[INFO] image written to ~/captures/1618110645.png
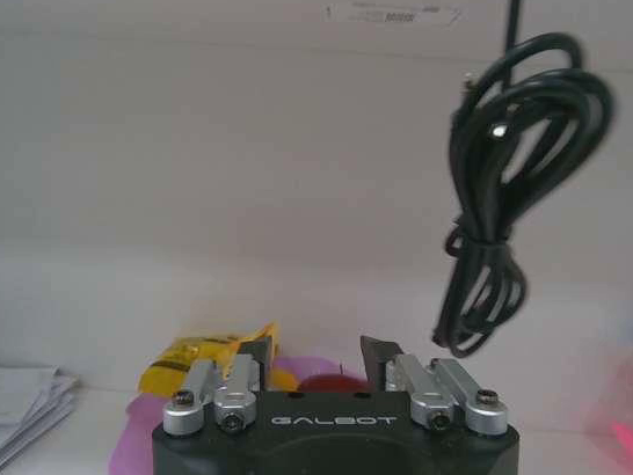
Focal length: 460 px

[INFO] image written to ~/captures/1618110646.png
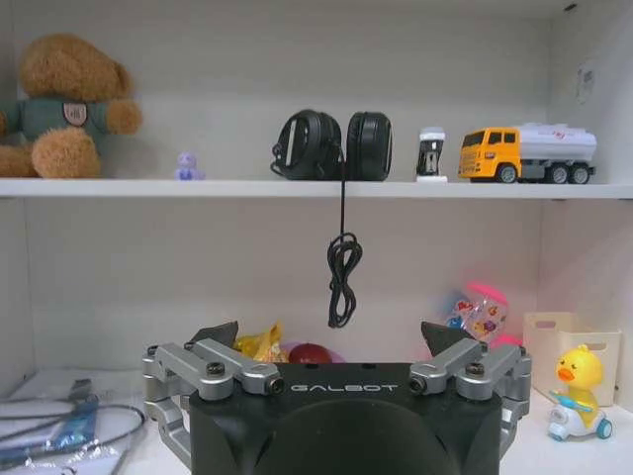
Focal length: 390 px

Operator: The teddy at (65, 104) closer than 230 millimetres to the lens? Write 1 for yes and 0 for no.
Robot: 0
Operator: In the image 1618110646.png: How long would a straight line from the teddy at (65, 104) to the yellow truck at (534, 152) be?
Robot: 700 millimetres
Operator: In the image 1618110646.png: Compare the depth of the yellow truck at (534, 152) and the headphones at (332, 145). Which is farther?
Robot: the yellow truck
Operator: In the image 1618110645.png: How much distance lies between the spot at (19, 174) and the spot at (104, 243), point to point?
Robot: 107 millimetres
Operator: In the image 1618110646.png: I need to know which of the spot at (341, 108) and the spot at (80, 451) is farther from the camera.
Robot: the spot at (341, 108)
